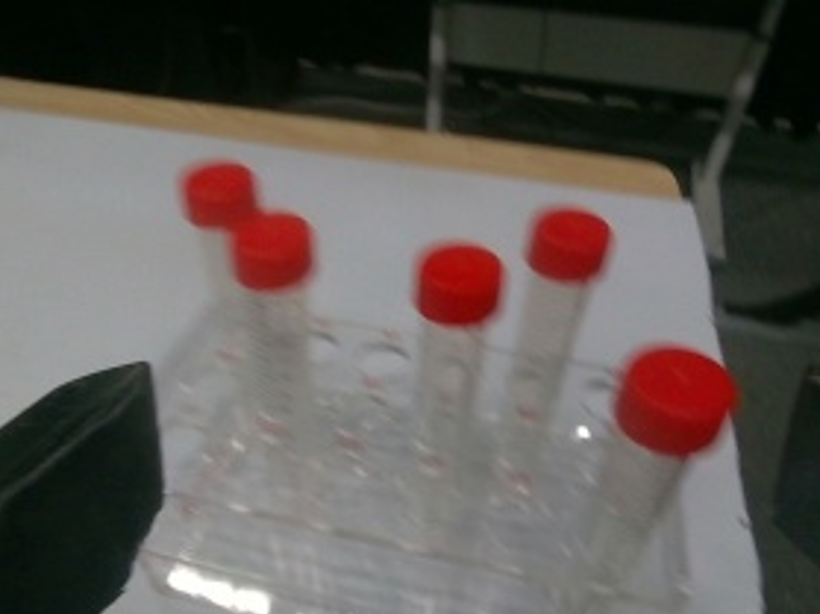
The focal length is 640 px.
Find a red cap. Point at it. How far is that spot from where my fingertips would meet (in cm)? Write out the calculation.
Where the fingertips would meet: pixel (452, 389), depth ≈ 11.2 cm
Red cap: pixel (677, 395), depth ≈ 11.6 cm
Ahead = object depth - fingertip depth = 11.6 - 11.2 = 0.4 cm
Right of the fingertips ≈ 4.1 cm
Down from the fingertips ≈ 0.1 cm
Total distance = √(ahead² + right² + down²) = √(0.4² + 4.1² + 0.1²) = 4.1 cm
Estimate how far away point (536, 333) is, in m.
0.178
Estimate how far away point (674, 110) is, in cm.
197.0
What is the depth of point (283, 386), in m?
0.182
